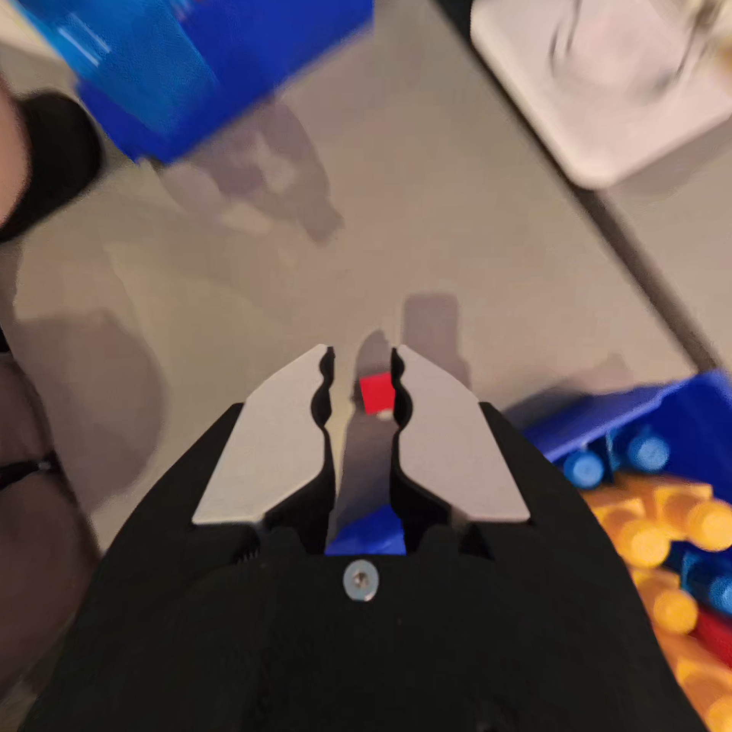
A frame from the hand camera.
Question: How much extra depth does pixel column 390, row 74 have over pixel column 649, row 435?
Answer: 9.7 centimetres.

Question: Give me the range from the camera to pixel column 379, row 453.
Answer: 29.0 centimetres.

Question: Please report the distance between the lens and pixel column 48, row 413.
Answer: 32.7 centimetres.

Question: Estimate the camera's range to pixel column 74, row 503.
Answer: 31.4 centimetres.

Question: does the camera sit more than 36 centimetres from pixel column 579, row 266
True or false?
Answer: False.

Question: please estimate depth for pixel column 35, row 545
Answer: 26.9 centimetres.

Question: what is distance between pixel column 35, row 545 and pixel column 48, row 413
Answer: 13.1 centimetres.

Question: Could you tell me how far apart pixel column 649, row 435 and pixel column 74, row 503 really are?
Answer: 51.6 centimetres.

